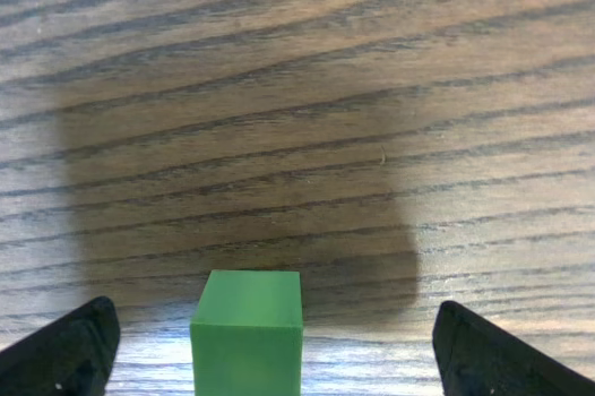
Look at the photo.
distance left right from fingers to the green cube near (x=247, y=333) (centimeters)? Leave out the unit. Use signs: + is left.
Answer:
0.5
